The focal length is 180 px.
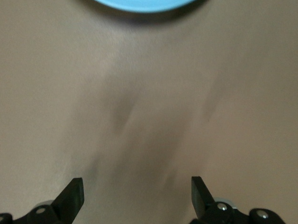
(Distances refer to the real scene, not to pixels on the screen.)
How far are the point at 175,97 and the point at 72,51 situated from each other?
0.383 ft

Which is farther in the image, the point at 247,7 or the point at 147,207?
the point at 147,207

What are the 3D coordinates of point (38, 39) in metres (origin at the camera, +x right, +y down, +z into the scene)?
(-0.109, -0.071, 0.180)

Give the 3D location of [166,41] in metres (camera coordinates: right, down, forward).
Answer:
(0.018, -0.074, 0.191)

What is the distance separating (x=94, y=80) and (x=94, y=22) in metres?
0.057

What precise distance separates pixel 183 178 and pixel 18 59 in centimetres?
22.1

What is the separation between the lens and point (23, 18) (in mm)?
175

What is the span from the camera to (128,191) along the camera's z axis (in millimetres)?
218

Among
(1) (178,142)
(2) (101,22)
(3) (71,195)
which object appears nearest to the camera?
(3) (71,195)

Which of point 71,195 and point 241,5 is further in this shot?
point 241,5

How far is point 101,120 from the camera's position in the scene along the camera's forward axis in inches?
7.86

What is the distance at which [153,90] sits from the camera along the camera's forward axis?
200mm

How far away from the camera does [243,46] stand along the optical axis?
0.201m

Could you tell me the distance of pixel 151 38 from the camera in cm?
18.9

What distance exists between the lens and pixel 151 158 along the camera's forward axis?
0.213 m

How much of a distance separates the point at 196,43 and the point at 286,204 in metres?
0.246

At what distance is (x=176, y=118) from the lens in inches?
8.18

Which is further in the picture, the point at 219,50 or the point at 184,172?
the point at 184,172

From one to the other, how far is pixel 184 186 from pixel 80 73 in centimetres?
17.7

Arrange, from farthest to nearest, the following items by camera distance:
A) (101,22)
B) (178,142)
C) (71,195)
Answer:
(178,142) > (101,22) > (71,195)

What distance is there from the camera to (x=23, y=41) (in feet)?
0.587

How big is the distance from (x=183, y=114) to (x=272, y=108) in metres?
0.109

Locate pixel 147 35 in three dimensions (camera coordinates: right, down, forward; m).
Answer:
(-0.001, -0.079, 0.188)
